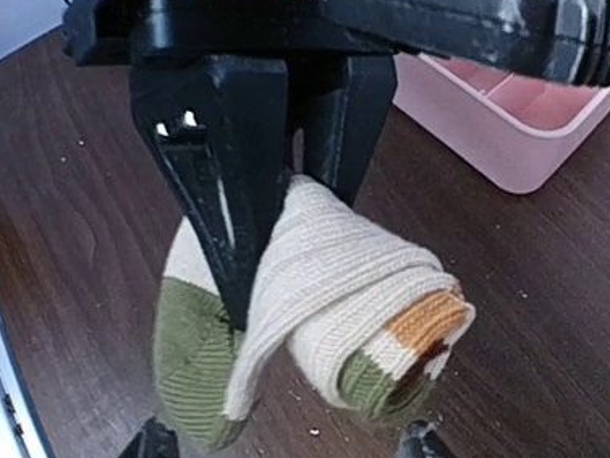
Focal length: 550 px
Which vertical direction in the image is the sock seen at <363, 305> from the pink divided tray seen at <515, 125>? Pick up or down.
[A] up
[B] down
B
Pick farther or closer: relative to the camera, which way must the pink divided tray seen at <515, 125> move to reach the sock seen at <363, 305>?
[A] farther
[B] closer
B
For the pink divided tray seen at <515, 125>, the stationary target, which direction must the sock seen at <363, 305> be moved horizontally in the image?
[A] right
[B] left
A
